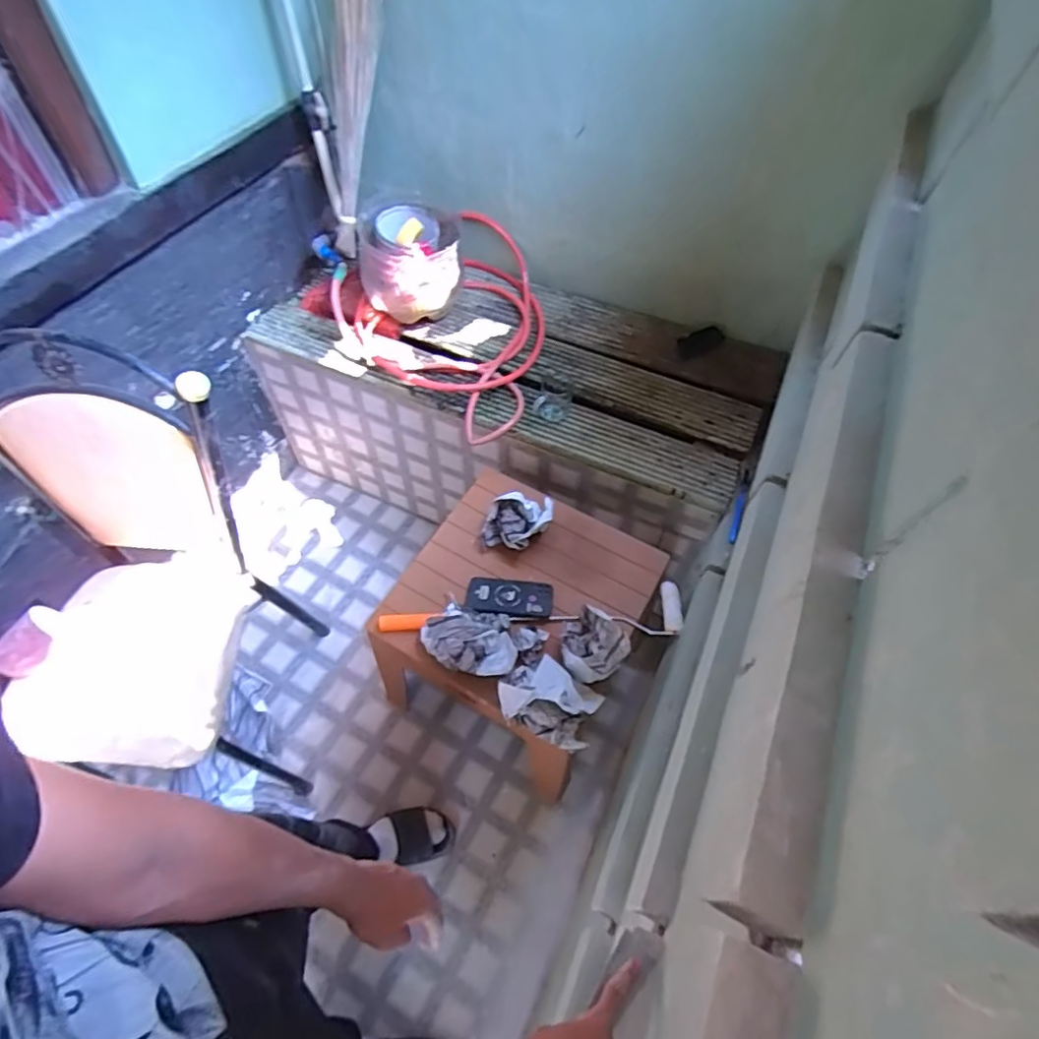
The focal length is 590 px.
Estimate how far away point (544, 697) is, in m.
0.985
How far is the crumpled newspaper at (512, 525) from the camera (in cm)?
123.7
